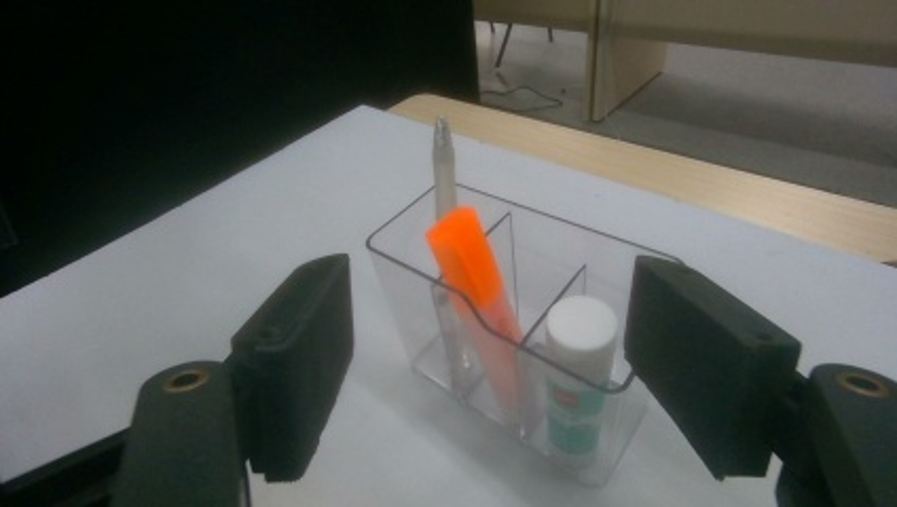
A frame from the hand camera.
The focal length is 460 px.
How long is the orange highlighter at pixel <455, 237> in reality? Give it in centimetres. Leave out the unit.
8.4
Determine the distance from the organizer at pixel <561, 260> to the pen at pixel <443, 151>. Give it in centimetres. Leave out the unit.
8.1
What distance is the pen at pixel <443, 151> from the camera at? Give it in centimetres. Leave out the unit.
23.4
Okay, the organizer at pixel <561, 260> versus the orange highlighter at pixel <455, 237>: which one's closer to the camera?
orange highlighter
